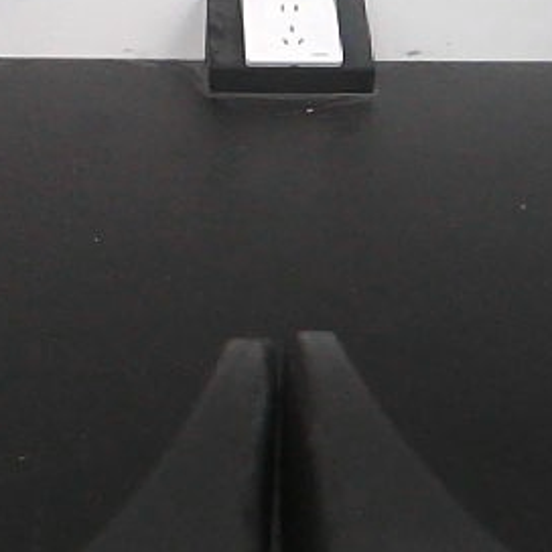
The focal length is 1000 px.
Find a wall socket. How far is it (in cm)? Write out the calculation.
Pixel: (289, 25)
Edges: (244, 27), (337, 27)
Span in the image = 337 - 244 = 93 px
Actual span: about 8.4 cm
Depth = focal length * actual span / span in the image = 1000 * 8.4 / 93 = 90.3 cm
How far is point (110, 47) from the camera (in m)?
0.936
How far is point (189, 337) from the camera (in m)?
0.541
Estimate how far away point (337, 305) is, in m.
0.574
